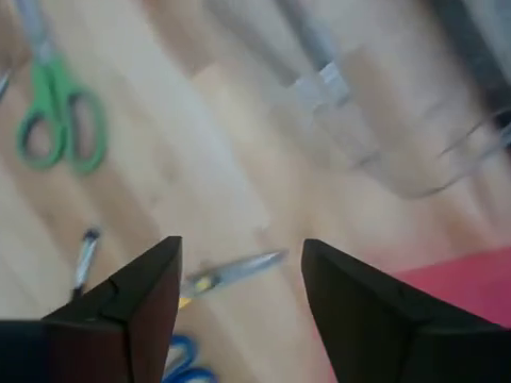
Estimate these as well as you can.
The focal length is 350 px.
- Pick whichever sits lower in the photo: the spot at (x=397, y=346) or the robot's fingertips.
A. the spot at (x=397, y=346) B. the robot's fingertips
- A
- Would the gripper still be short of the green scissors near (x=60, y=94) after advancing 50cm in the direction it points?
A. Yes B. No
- B
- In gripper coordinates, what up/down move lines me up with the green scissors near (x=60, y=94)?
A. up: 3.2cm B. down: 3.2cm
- A
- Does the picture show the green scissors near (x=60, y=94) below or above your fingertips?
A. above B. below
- A
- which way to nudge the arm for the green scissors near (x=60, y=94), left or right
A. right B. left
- B
